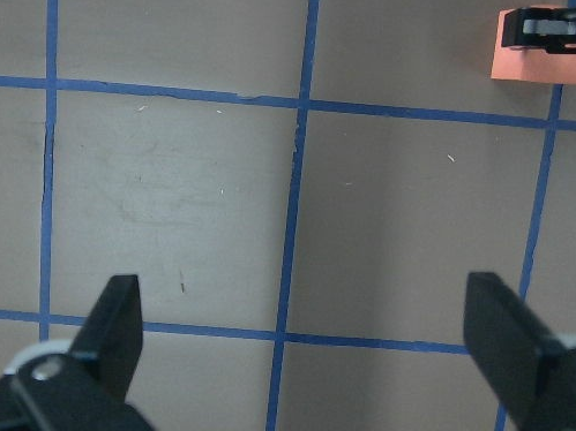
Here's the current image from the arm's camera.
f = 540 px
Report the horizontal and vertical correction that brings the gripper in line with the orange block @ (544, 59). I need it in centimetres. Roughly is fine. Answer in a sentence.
Move the gripper 22 centimetres to the right and 5 centimetres up.
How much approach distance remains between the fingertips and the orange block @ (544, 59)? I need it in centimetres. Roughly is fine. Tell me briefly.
Still 31 centimetres.
